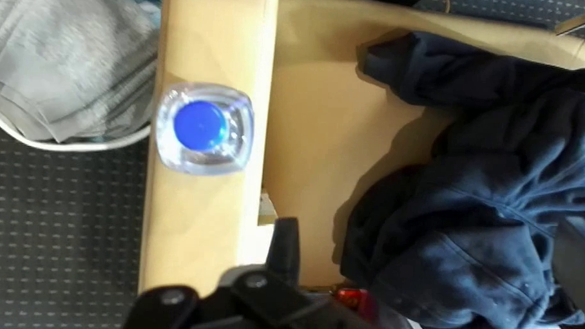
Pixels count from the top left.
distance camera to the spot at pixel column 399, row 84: 25.9 in.
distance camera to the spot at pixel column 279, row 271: 4.9 in.
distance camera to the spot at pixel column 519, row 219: 24.0 in.
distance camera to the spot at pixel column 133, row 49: 31.7 in.
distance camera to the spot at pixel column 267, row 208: 22.8 in.
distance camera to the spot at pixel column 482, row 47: 28.4 in.
